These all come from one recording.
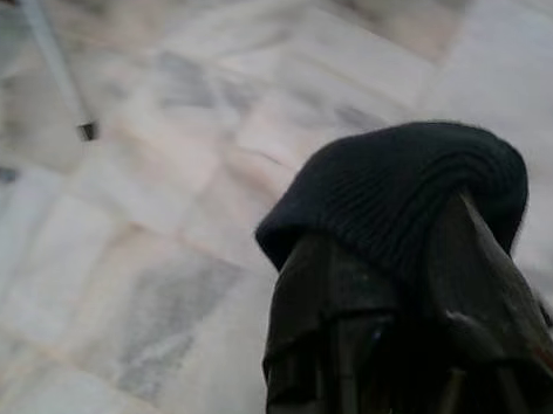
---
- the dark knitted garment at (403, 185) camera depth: 6.7cm
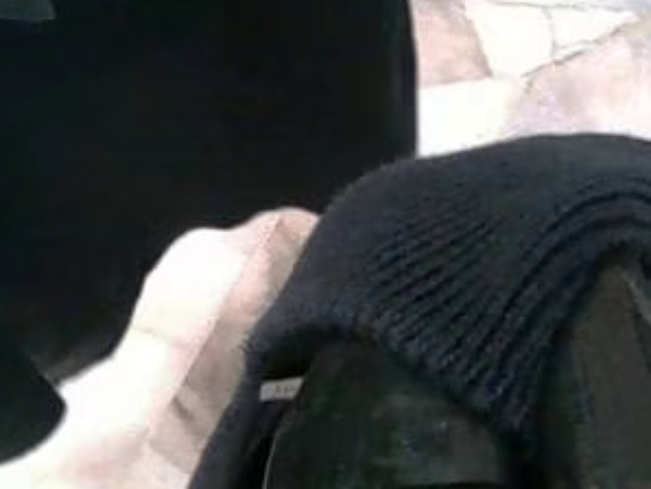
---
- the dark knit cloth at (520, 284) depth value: 7.0cm
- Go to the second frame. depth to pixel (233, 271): 87.8cm
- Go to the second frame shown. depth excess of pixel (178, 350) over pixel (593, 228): 77.1cm
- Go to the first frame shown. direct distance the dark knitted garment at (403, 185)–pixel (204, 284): 76.3cm
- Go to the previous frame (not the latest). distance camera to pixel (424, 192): 6.6cm
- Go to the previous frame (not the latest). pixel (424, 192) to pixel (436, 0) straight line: 99.7cm
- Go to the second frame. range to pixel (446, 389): 6.4cm
